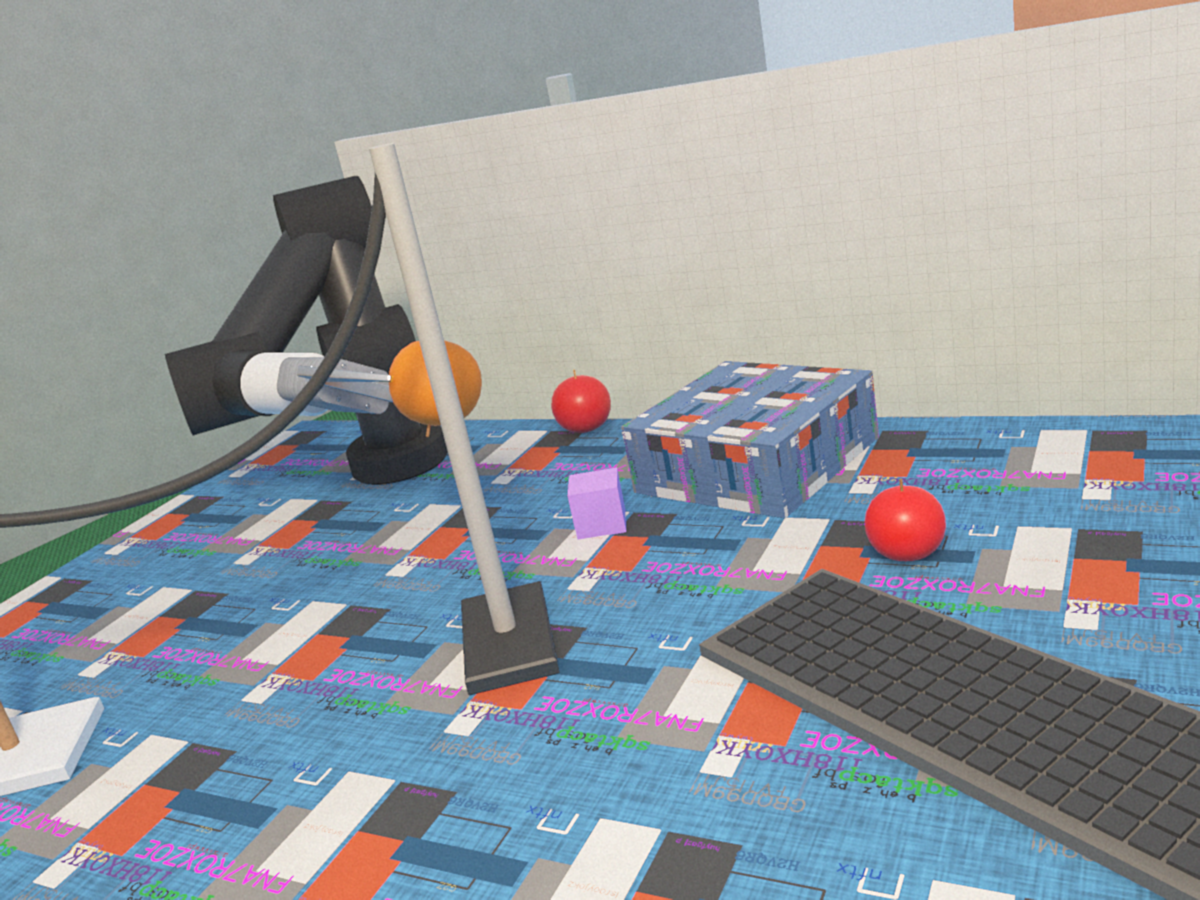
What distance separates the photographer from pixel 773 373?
110.2 centimetres

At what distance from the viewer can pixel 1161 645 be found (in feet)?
2.303

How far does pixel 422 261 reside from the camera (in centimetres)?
74.0

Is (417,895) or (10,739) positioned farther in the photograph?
(10,739)

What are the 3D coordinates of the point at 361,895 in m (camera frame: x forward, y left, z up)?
(0.630, 0.139, -0.259)

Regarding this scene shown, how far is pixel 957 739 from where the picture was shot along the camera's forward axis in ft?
2.071

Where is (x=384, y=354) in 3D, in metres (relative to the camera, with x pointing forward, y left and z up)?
(1.181, 0.235, 0.104)

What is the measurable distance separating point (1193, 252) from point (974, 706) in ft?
2.443

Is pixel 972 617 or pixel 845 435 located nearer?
pixel 972 617

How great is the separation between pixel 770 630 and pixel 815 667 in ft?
0.189

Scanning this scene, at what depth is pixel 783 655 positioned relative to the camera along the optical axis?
0.742 metres

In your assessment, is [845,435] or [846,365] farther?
[846,365]

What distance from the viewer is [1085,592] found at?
0.772 m

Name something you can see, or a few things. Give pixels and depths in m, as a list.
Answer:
- keyboard (988, 721): 0.643 m

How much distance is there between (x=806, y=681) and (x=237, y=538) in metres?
0.690

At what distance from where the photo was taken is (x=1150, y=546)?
2.661 ft

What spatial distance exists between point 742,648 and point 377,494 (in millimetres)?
566

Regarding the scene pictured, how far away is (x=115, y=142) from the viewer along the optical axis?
130.63 inches
